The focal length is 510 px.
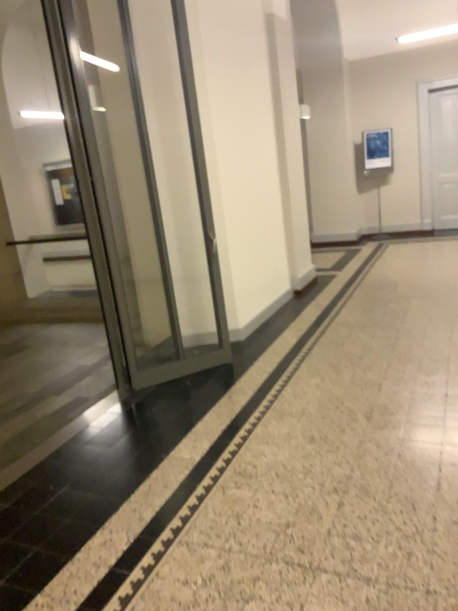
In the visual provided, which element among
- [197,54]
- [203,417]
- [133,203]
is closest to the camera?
[203,417]

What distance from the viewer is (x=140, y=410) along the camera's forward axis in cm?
348

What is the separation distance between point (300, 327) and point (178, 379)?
1.32 meters

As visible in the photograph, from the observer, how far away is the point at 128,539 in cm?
224

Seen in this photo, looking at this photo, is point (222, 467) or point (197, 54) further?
point (197, 54)

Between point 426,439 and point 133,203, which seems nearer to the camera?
point 426,439

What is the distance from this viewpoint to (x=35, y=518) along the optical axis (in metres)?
2.47

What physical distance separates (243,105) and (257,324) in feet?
6.80

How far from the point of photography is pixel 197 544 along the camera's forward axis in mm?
2160

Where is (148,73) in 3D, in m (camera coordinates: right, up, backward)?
(-0.64, 1.81, -4.14)

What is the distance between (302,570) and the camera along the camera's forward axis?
6.41 ft

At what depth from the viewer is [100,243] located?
369 centimetres

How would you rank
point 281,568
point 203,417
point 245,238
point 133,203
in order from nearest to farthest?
point 281,568
point 203,417
point 133,203
point 245,238

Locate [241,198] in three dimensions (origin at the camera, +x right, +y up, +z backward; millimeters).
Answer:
(122, 940, -4801)

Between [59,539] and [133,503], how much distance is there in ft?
1.18

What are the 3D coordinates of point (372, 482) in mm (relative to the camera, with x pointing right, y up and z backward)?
(680, -864, -2422)

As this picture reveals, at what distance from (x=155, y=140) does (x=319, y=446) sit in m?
2.80

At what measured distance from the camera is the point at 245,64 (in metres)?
4.84

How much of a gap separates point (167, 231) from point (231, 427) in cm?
203

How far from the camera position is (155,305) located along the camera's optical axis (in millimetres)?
4594

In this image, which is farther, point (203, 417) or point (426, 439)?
point (203, 417)

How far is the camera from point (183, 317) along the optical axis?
4.48 metres

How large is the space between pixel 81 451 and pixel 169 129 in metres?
2.63
